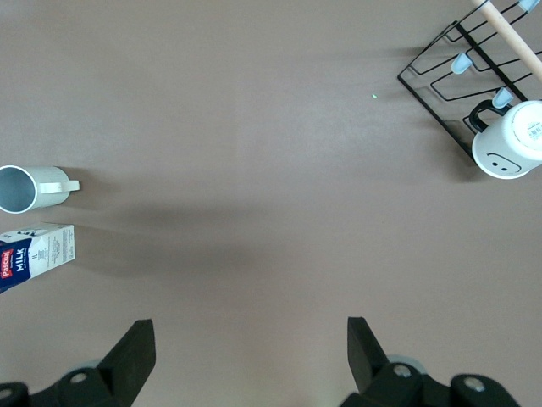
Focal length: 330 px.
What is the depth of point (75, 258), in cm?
66.2
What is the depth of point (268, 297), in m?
0.654
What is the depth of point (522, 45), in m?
0.408
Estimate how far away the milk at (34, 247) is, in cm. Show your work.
Real size ≈ 8.4 cm
Opposite edges: (30, 227), (40, 274)
Size in the image = √((40 − 30)² + (274 − 227)²) = 48 px
Distance from the camera = focal length × real size / size in the image = 330 × 8.4 / 48 = 57.8 cm
